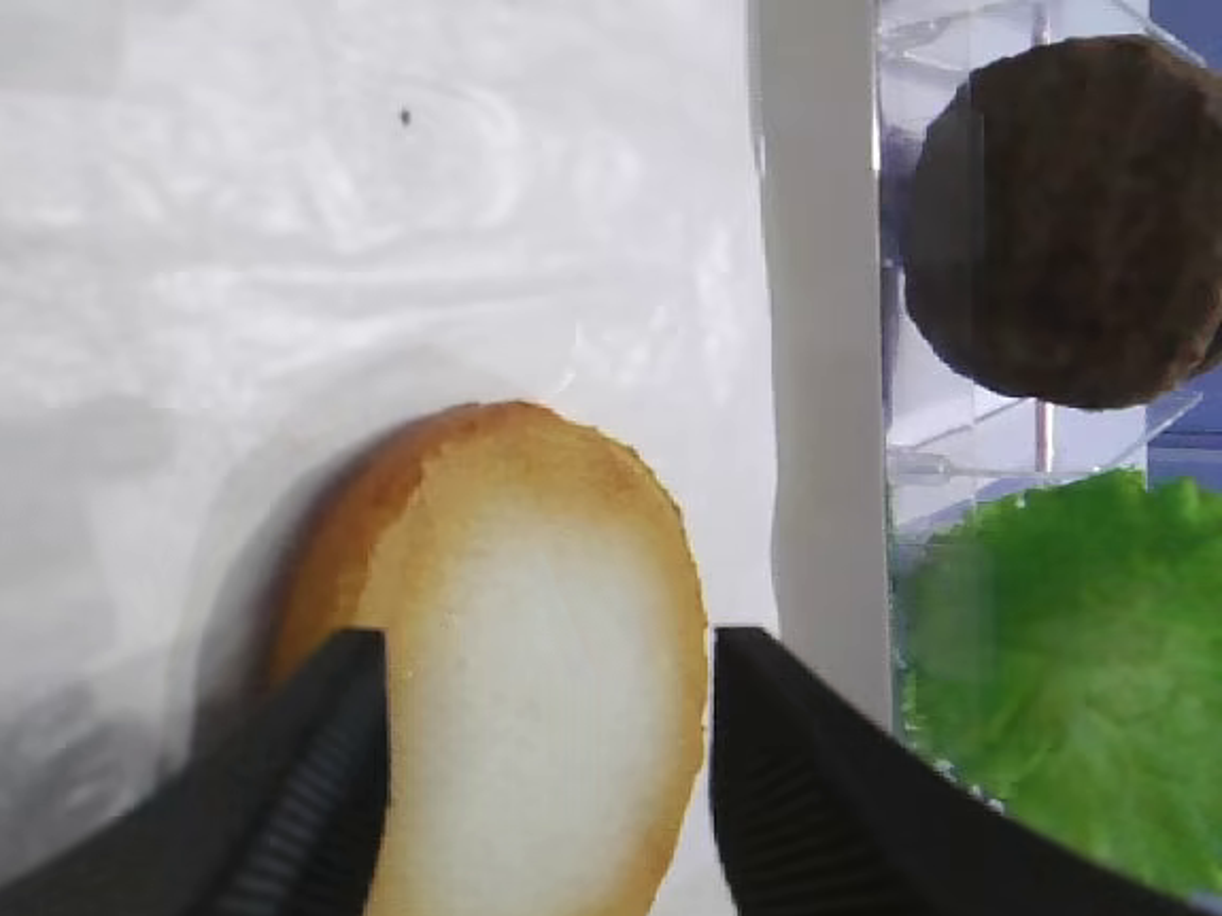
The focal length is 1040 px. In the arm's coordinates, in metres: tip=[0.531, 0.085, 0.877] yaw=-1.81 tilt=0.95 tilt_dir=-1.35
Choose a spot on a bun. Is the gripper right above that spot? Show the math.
Bun: pixel (515, 553)
Going straight down, the gripper lands at: (298, 657)
Offset right in the picture ≈ 0.027 m
Offset up in the picture ≈ 0.014 m
Picture right, in the arm's axes = (cos(yaw), sin(yaw)) = (cos(-1.81), sin(-1.81)) = (-0.237, -0.972)
Picture up, in the arm's axes = (-sin(yaw), cos(yaw)) = (0.972, -0.237)
Move = offset right · picture right + offset up · picture up = 0.027 · (-0.237, -0.972) + 0.014 · (0.972, -0.237) = (0.007, -0.030) m
New position = tip + move = (0.531, 0.085) + (0.007, -0.030) = (0.538, 0.055) m
Distance to move = √(0.007² + (-0.030)²) = 0.031 m
Lined up (within 0.02 m)? 0.031 ≥ 0.02, so no
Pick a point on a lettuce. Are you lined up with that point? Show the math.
Lettuce: pixel (1063, 615)
Going straight down, the gripper lands at: (298, 657)
Offset right in the picture ≈ 0.224 m
Offset up in the picture ≈ -0.016 m, after correcting for the viewing angle (in raw pixels, the point is above the landing spot)
Picture right, in the arm's axes = (cos(yaw), sin(yaw)) = (cos(-1.81), sin(-1.81)) = (-0.237, -0.972)
Picture up, in the arm's axes = (-sin(yaw), cos(yaw)) = (0.972, -0.237)
Move = offset right · picture right + offset up · picture up = 0.224 · (-0.237, -0.972) + (-0.016) · (0.972, -0.237) = (-0.069, -0.214) m
New position = tip + move = (0.531, 0.085) + (-0.069, -0.214) = (0.462, -0.129) m
Distance to move = √((-0.069)² + (-0.214)²) = 0.225 m
Lined up (within 0.02 m)? 0.225 ≥ 0.02, so no
